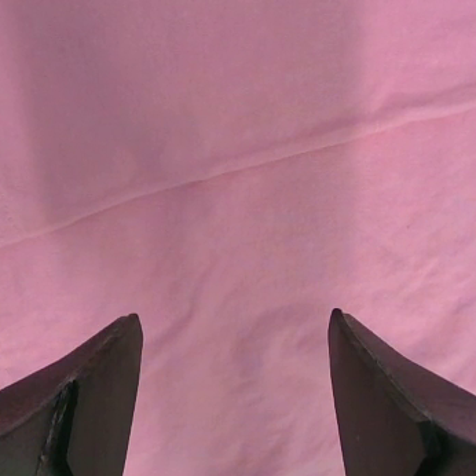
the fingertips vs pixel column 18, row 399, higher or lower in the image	Higher.
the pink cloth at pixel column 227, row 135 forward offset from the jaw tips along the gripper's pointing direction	7.8 centimetres.
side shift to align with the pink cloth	0.2 centimetres to the left.
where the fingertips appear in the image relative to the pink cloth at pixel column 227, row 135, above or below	Below.
